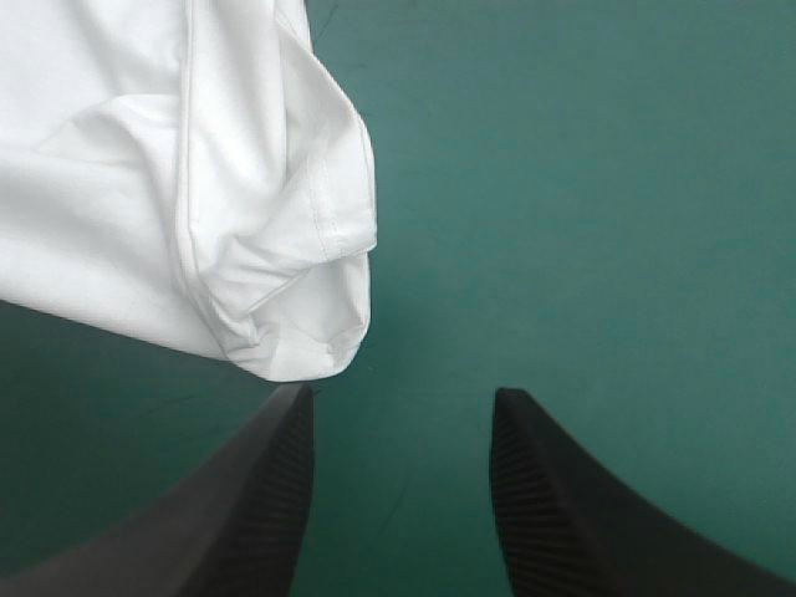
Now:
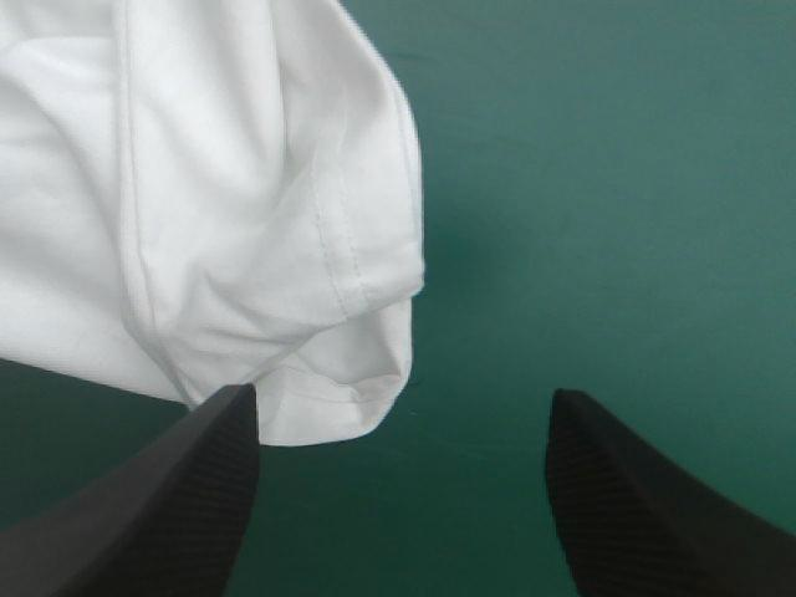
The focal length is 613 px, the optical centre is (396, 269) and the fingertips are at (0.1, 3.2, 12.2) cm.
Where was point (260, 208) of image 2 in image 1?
[268, 203]
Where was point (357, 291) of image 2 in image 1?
[333, 240]
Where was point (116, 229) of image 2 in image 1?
[172, 214]
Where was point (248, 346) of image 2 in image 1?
[261, 277]
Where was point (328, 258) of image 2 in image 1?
[316, 217]
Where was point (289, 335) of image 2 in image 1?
[289, 268]
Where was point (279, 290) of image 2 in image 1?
[284, 236]
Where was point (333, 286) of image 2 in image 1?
[319, 236]
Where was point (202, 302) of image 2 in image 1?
[231, 250]
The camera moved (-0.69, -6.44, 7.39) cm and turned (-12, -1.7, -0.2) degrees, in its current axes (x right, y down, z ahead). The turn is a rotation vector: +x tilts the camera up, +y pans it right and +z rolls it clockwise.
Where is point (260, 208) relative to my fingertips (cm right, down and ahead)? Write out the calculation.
Match in image 1: (268, 203)
Lens distortion: small
Corrected for the turn = (268, 203) rotated by (12, 1.7, 0.2) degrees = (282, 68)
Shift in y = 68 - 208 = -140 px
Pixels from centre = 68 - 269 = -201 px
Depth = (focal length * move down - pixels from centre * move ahead) / shift = (613 * (-6.44) - (-201) * 7.39) / (-140) = (-3947.72 - (-1485.39)) / (-140) = -2462.33 / (-140) = 17.6 cm
Right of the camera = (x - centre x) * depth / focal length = (260 - 396) * 17.6 / 613 = -3.9 cm
Down from the camera = (y - centre y) * depth / focal length = (208 - 269) * 17.6 / 613 = -1.8 cm
From the fingertips = (right, down, depth) - fingertips = (-3.9, -1.8, 17.6) - (0.1, 3.2, 12.2) = (-4.0, -5.0, 5.4) cm
Would the fingertips close on that exact spot? no
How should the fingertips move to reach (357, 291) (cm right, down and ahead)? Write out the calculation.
Match in image 1: (333, 240)
Lens distortion: small
Corrected for the turn = (333, 240) rotated by (12, 1.7, 0.2) degrees = (350, 108)
Shift in y = 108 - 291 = -183 px
Pixels from centre = 108 - 269 = -161 px
Depth = (focal length * move down - pixels from centre * move ahead) / shift = (613 * (-6.44) - (-161) * 7.39) / (-183) = (-3947.72 - (-1189.79)) / (-183) = -2757.93 / (-183) = 15.1 cm
Right of the camera = (x - centre x) * depth / focal length = (357 - 396) * 15.1 / 613 = -1.0 cm
Down from the camera = (y - centre y) * depth / focal length = (291 - 269) * 15.1 / 613 = 0.5 cm
From the fingertips = (right, down, depth) - fingertips = (-1.0, 0.5, 15.1) - (0.1, 3.2, 12.2) = (-1.1, -2.7, 2.9) cm
Would the fingertips close on that exact spot? no
